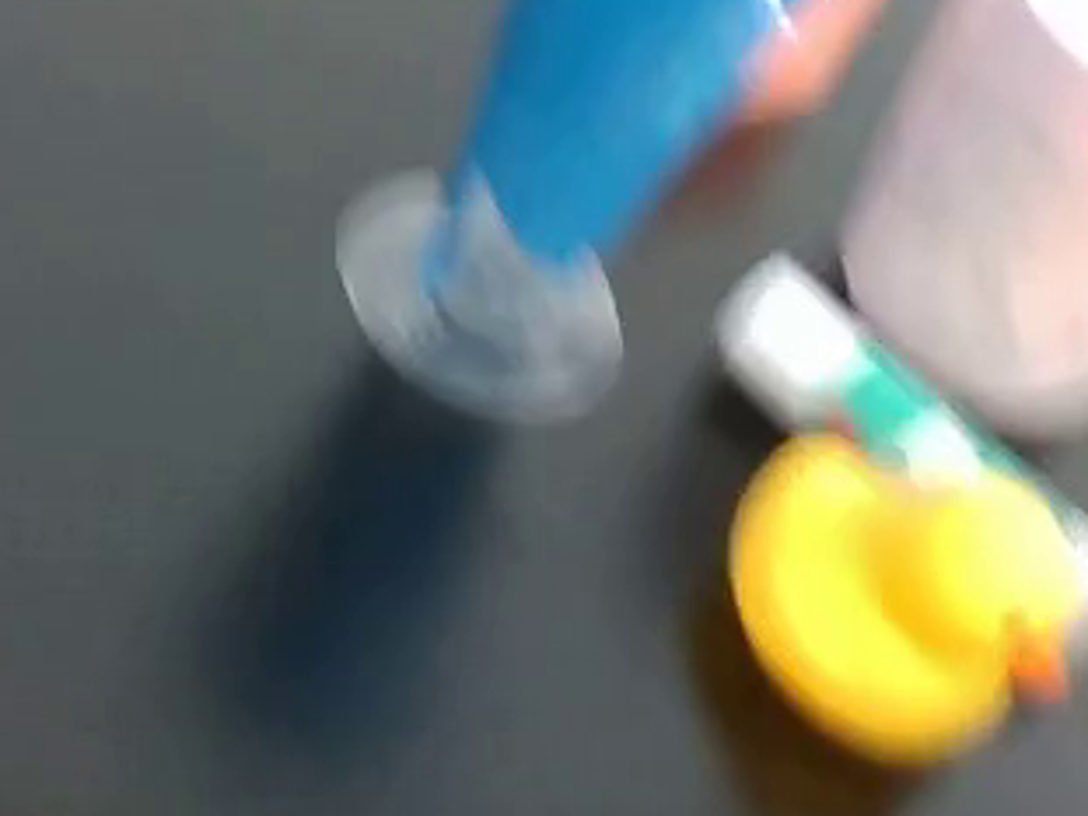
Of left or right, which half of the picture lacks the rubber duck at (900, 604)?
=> Left
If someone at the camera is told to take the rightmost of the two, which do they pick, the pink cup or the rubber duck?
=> The pink cup
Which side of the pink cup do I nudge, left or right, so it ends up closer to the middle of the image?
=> Right
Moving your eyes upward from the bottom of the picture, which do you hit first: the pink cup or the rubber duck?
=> The rubber duck
